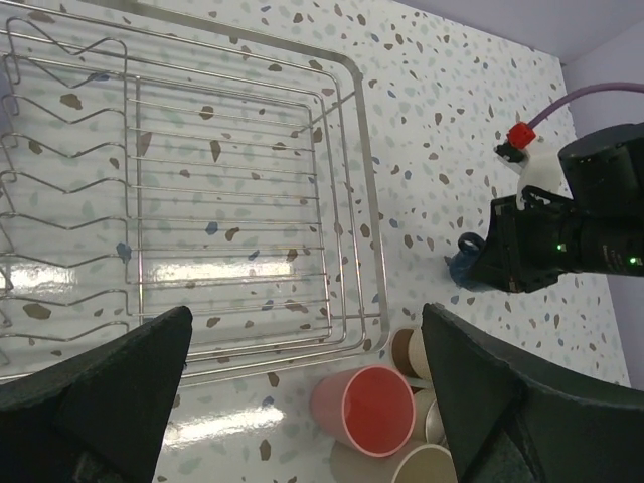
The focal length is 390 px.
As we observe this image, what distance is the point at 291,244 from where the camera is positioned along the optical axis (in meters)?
0.463

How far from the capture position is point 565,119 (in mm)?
805

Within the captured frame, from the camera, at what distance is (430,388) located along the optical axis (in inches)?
18.61

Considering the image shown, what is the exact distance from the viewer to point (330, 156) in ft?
1.681

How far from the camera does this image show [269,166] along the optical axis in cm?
46.9

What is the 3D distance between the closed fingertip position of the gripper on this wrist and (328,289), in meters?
0.329

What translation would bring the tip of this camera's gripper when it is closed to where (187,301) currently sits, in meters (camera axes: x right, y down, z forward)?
(-0.135, 0.033, 0.249)

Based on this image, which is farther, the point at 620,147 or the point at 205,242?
the point at 205,242

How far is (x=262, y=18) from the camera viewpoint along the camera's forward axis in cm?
50.2

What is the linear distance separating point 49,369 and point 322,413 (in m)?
0.341

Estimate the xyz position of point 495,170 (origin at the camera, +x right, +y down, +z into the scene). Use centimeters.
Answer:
(28.5, -12.7, 66.7)

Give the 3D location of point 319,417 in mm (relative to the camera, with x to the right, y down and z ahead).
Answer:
(-9, 178, 404)

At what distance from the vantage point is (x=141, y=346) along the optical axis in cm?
10.7

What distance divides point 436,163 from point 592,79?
0.507 metres

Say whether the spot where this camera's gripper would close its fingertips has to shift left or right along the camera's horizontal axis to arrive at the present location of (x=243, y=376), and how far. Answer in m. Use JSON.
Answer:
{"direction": "left", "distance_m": 0.079}

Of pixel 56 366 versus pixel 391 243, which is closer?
pixel 56 366

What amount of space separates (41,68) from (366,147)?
32.5 cm

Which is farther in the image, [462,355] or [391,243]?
[391,243]

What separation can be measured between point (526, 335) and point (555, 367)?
61.6cm

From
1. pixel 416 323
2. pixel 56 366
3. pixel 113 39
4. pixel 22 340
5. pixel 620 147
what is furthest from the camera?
pixel 416 323

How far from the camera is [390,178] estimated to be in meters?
0.554

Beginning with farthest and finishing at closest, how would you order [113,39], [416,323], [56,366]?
[416,323], [113,39], [56,366]

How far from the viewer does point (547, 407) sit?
65 millimetres

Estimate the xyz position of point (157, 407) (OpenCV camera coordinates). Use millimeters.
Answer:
(-51, 48, 116)

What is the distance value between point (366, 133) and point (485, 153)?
0.348m

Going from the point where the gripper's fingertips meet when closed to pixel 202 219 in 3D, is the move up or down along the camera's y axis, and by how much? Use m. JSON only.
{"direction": "up", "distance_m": 0.051}

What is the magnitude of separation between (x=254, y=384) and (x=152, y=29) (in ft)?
1.328
